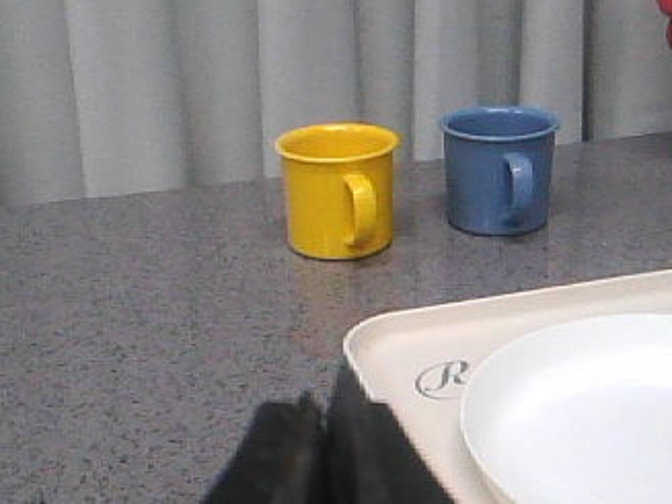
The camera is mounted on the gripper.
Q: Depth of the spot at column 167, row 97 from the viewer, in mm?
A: 758 millimeters, roughly.
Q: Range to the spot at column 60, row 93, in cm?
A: It's 75.2 centimeters away.
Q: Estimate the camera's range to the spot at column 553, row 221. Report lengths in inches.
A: Somewhere near 26.8 inches.
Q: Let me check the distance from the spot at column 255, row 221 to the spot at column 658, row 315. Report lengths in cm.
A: My estimate is 31.0 centimeters.
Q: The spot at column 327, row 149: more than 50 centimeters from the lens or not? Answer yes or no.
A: Yes.
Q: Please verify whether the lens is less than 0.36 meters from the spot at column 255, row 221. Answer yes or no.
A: No.
